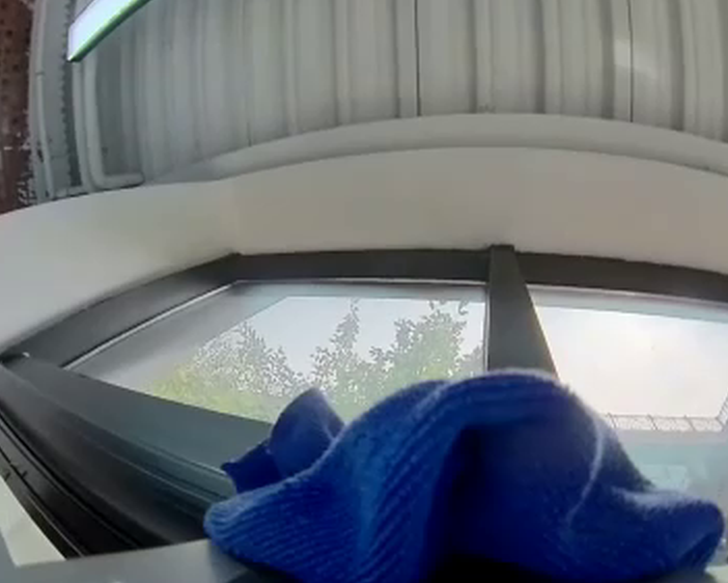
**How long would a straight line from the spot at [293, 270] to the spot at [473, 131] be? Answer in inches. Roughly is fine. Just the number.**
29

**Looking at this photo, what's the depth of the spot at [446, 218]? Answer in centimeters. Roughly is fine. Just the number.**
92

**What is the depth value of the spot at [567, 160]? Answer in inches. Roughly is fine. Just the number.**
30

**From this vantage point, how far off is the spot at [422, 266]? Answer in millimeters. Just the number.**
944

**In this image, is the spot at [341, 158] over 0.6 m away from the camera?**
Yes

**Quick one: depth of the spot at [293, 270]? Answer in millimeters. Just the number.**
1111

